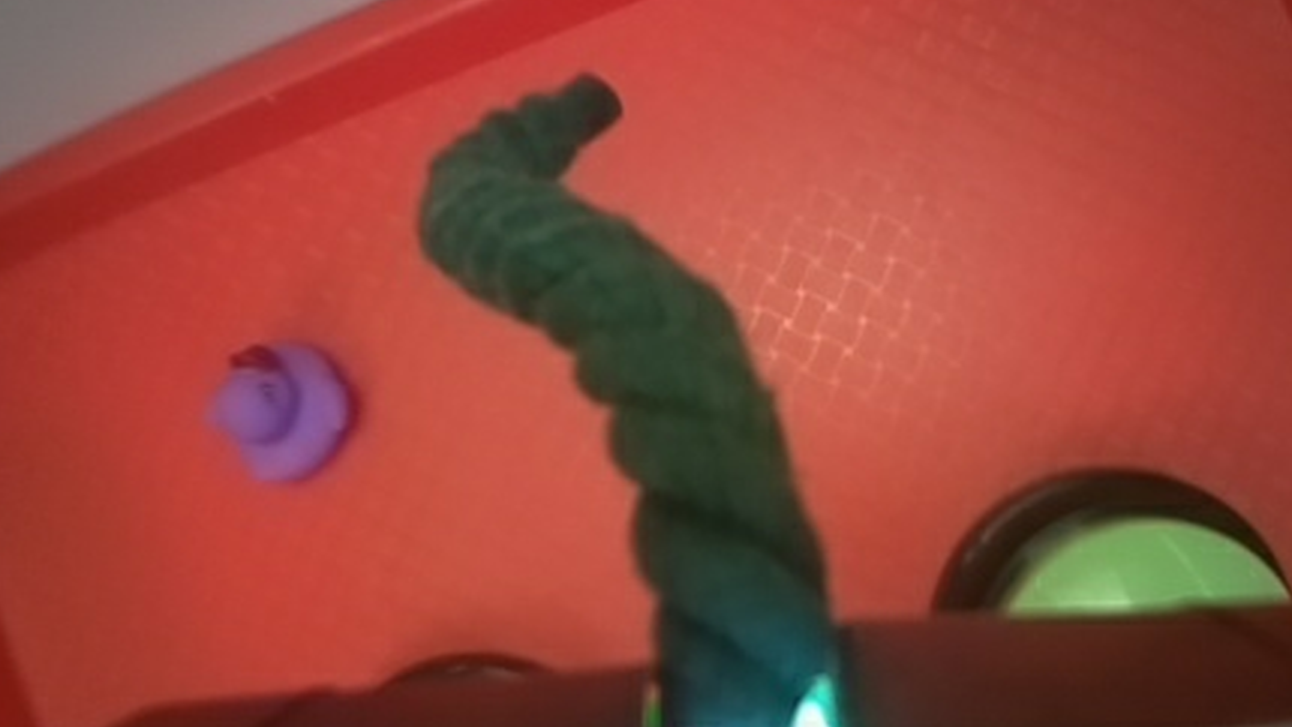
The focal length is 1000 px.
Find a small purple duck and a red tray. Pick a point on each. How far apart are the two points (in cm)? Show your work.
Small purple duck: pixel (286, 407), depth ~ 23.0 cm
Red tray: pixel (1014, 76), depth ~ 24.0 cm
Gap across the image ~ 19.1 cm
Depth gap = 24.0 - 23.0 = 1.0 cm
Distance = sqrt(gap across the image**2 + depth gap**2) = sqrt(19.1**2 + 1.0**2) = 19.1 cm
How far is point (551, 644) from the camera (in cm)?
24.6
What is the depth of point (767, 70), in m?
0.24
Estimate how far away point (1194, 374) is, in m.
0.24
